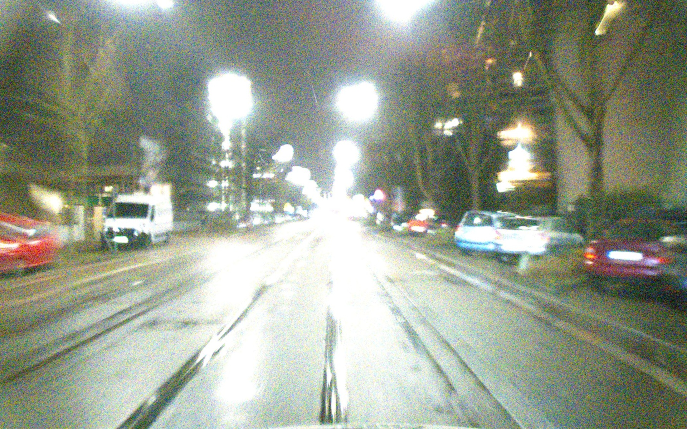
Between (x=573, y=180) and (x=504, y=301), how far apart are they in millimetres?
26342

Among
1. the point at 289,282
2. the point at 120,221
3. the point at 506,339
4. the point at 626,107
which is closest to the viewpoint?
the point at 506,339

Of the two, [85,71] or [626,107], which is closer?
[85,71]

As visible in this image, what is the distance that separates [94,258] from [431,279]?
13030mm

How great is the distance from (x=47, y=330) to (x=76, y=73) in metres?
15.6

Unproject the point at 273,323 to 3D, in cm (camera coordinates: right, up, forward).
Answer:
(-107, -150, 814)

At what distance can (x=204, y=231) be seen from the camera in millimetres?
46063

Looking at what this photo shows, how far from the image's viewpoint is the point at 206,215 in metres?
52.8

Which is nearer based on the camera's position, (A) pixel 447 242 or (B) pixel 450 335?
(B) pixel 450 335

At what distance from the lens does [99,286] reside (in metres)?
12.5

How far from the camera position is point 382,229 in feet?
182

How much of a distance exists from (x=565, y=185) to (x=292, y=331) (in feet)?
100

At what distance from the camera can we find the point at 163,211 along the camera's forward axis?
28.9 meters

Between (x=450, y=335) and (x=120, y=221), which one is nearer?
(x=450, y=335)

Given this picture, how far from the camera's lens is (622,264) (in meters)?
10.6

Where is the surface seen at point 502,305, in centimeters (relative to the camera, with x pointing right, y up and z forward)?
(259, -152, 980)

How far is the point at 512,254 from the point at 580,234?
22.4 ft

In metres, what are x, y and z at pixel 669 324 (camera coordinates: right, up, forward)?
(4.35, -1.46, 7.83)

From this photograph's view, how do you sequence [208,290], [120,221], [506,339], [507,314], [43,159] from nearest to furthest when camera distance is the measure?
[506,339], [507,314], [208,290], [120,221], [43,159]

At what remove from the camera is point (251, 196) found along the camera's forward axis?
66031mm

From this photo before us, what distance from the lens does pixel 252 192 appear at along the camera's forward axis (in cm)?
6619

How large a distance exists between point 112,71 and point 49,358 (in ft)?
54.3

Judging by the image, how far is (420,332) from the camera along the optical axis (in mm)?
7423
